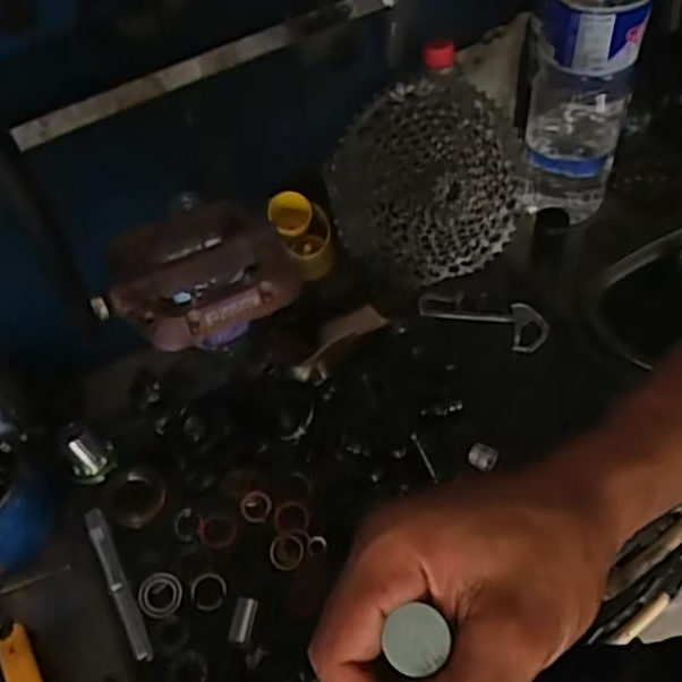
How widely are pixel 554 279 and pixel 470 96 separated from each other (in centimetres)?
19.8

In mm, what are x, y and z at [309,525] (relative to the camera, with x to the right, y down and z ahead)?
(-25, 148, 582)

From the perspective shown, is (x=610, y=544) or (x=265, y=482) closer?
(x=610, y=544)

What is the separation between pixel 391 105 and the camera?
67.3 cm

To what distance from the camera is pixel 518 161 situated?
72.9 centimetres

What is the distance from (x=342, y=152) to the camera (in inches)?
26.53

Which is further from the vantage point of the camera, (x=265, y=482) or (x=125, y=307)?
(x=265, y=482)

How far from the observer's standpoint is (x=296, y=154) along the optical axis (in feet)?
2.206

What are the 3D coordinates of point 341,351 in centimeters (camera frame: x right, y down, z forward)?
(0.1, 1.0, 65.4)

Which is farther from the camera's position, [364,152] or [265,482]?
[364,152]

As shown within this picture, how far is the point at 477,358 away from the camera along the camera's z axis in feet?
2.186

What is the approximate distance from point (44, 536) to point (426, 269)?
42.2 centimetres

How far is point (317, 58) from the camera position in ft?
2.000

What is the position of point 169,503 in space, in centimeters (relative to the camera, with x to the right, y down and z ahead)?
(-14.4, 13.6, 60.4)

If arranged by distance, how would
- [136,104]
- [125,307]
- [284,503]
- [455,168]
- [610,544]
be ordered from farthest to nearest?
[455,168] → [284,503] → [136,104] → [125,307] → [610,544]

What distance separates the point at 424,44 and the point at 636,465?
1.685ft

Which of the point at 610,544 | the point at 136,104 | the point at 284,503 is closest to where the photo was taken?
the point at 610,544

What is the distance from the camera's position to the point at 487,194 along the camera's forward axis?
708 mm

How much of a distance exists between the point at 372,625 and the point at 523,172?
587 mm

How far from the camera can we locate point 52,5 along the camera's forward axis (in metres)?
0.464

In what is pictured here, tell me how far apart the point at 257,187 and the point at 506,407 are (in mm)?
305

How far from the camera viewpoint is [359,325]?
2.144 feet

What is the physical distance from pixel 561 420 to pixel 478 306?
15.3cm
